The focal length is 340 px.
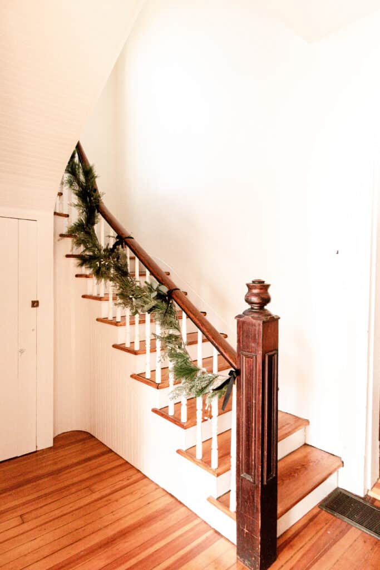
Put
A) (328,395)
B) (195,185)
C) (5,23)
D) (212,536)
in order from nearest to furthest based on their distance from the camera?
(5,23)
(212,536)
(328,395)
(195,185)

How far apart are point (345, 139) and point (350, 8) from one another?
0.65 meters

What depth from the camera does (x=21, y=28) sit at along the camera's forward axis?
5.07 ft

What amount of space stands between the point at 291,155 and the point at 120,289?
1.51 m

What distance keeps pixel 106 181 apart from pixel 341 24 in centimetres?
299

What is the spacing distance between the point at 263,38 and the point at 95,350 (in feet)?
9.14

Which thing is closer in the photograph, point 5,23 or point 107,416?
point 5,23

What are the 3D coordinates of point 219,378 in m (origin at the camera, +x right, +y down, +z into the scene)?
(0.19, 0.61, 2.22)

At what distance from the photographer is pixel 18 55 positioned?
1.63 m

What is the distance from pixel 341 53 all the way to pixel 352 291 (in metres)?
1.47

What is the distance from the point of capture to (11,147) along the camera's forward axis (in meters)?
2.06

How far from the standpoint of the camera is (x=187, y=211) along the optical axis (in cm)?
328

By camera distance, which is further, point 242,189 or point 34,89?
point 242,189

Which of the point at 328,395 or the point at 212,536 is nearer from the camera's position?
the point at 212,536

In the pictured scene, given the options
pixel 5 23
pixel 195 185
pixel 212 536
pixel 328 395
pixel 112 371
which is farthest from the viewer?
pixel 195 185

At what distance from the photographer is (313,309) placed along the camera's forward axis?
90.2 inches

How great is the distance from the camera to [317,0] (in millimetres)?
1706

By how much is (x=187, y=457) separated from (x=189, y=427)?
0.52 ft

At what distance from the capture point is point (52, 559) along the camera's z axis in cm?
165

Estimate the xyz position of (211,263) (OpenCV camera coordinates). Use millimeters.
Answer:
(193, -195, 3023)

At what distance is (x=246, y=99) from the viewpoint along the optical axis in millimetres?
2689

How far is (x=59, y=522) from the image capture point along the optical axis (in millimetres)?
1906

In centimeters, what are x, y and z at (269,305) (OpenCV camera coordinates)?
(59, 16, 255)
